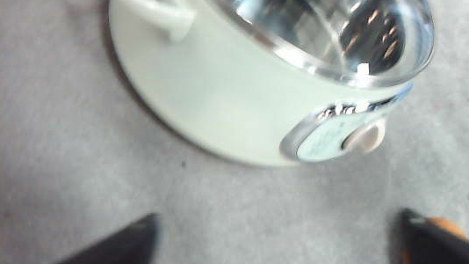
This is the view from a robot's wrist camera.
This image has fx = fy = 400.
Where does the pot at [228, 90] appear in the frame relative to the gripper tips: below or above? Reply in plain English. The pot at [228, 90] appears above the gripper tips in the frame.
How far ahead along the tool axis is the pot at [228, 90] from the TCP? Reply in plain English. For the fingertips to be even with the pot at [228, 90], the arm must advance 13.5 cm.
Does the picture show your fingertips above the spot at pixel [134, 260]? Yes.
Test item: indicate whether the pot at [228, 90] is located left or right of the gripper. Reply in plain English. With respect to the fingers, the pot at [228, 90] is located on the left.
